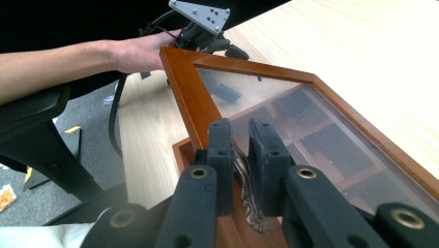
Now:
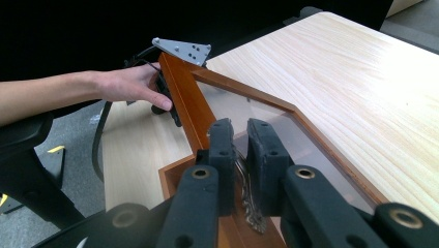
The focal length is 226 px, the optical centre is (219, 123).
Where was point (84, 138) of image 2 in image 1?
[99, 119]
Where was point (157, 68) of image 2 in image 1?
[174, 36]
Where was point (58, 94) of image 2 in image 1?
[73, 64]
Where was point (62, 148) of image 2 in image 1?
[78, 128]
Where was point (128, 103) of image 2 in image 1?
[143, 77]
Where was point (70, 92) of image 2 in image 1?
[86, 62]
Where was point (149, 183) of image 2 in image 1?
[167, 154]
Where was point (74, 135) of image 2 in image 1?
[88, 116]
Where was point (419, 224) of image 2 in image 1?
on the gripper
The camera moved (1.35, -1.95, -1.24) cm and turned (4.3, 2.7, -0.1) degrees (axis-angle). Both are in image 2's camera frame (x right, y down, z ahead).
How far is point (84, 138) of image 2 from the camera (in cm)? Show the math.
In image 1: (99, 119)
Lens distortion: small
With the camera's turn undone = (99, 119) rotated by (-4.3, -2.7, 0.1) degrees = (85, 136)
Shift in y = 136 - 138 = -2 px, too small to triangulate
Depth ~ 156.6 cm
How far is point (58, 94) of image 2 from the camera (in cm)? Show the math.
In image 1: (73, 64)
Lens distortion: small
With the camera's turn undone = (73, 64) rotated by (-4.3, -2.7, 0.1) degrees = (60, 80)
Shift in y = 80 - 94 = -14 px
Pixels from centre = 80 - 123 = -43 px
Depth = (focal length * move down - pixels from centre * move ahead) / shift = (226 * (-1.95) - (-43) * (-1.24)) / (-14) = (-440.7 - 53.32) / (-14) = -494.02 / (-14) = 35.3 cm
